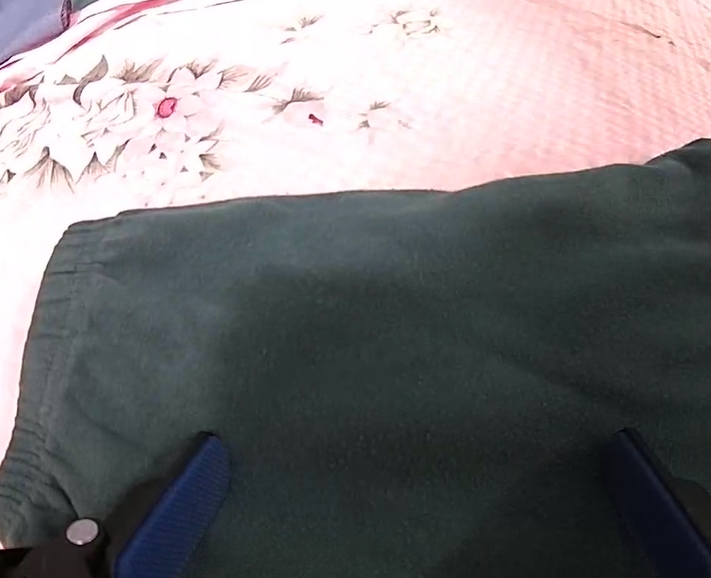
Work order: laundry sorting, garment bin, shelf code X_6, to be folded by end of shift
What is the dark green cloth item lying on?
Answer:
It is lying on a pale pink fabric with a floral pattern.
Give me the depth of point (186, 99). (in cm) Tell me briefly.
Answer:
Approximately 21.2 centimeters.
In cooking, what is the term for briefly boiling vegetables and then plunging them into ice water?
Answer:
Blanching
Which of point (293, 185) or the dark green pants at pixel (451, 414) is the shorter distance from the camera? Tell me briefly.
Answer:
It's the dark green pants at pixel (451, 414).
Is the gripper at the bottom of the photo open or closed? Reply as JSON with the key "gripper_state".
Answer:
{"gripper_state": "open"}
How far is the pink bedspread at pixel (413, 40) from where the picture was taken in cm? Tell me briefly.
Answer:
It's about 22.6 centimeters away.
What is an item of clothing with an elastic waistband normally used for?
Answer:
It is normally worn on the body, with the elastic helping it stay in place.
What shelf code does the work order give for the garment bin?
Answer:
The shelf code given is X_6.
